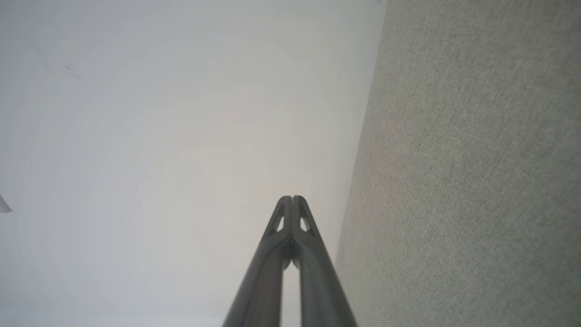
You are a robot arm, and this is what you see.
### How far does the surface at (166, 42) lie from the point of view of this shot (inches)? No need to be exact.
15 inches

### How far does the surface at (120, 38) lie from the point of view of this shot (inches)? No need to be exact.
15 inches

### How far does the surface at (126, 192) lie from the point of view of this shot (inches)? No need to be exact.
19 inches

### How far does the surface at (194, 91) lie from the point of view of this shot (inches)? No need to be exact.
16 inches

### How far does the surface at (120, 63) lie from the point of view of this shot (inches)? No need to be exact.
16 inches

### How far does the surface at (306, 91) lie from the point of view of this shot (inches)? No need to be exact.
17 inches

